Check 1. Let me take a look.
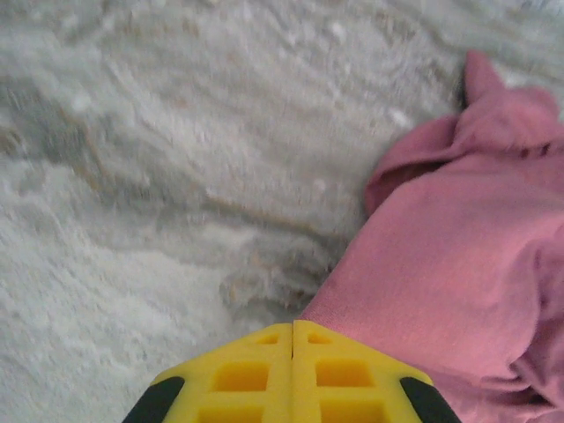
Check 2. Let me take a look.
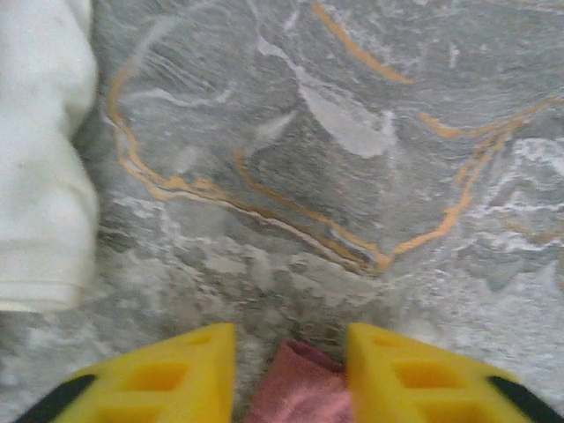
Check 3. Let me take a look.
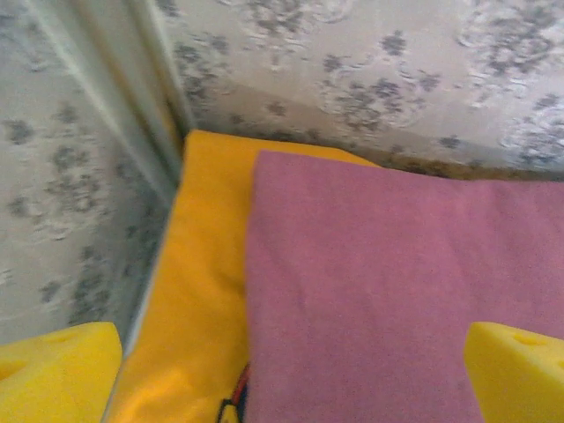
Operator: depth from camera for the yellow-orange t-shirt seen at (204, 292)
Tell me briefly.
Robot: Estimated at 20.1 cm.
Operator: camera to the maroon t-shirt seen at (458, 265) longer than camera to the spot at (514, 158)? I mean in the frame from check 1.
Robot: no
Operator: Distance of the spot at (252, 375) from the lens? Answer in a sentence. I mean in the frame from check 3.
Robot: It's 17.2 cm away.
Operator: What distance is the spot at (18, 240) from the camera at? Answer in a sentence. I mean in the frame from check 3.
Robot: The depth is 15.3 cm.
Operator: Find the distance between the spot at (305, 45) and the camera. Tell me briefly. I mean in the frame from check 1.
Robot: Looks like 31.3 cm.
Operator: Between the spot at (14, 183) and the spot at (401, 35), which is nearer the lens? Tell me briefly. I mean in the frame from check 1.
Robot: Should be the spot at (14, 183).
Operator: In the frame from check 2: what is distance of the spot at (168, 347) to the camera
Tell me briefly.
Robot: Roughly 7.5 cm from the viewpoint.
